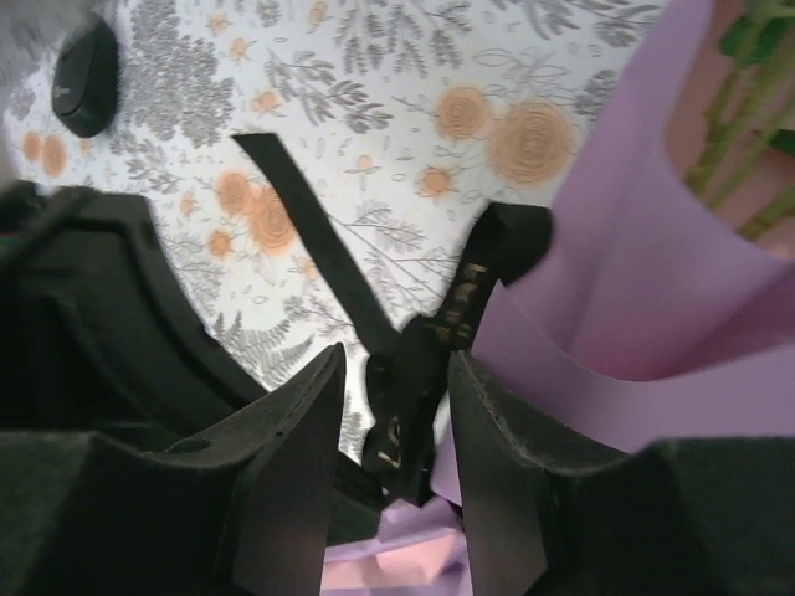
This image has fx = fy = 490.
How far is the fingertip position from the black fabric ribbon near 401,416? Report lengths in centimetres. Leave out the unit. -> 4.3
